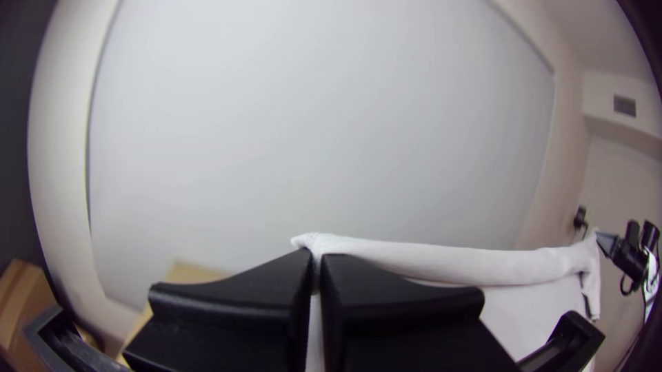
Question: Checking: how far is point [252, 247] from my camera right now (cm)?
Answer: 66.4

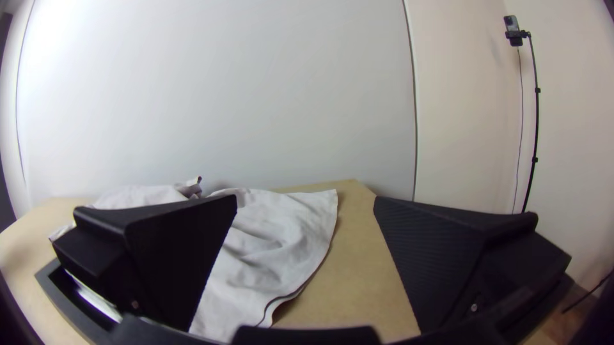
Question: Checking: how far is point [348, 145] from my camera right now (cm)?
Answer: 62.8

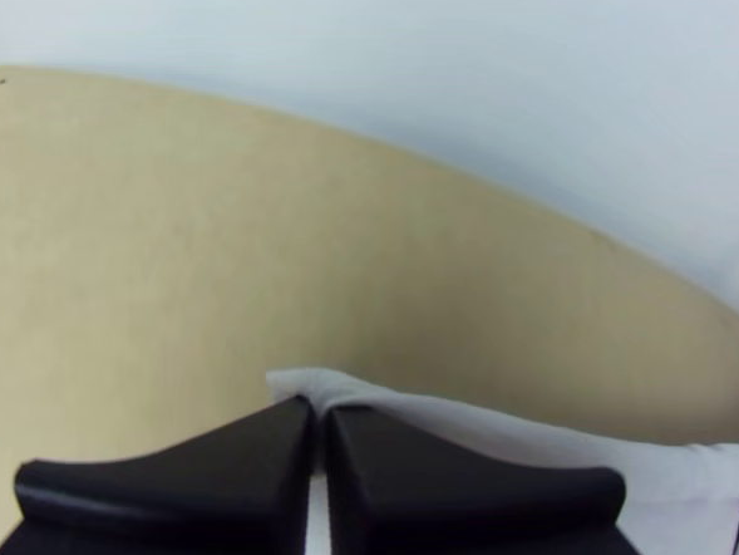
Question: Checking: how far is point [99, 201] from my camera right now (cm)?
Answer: 20.8

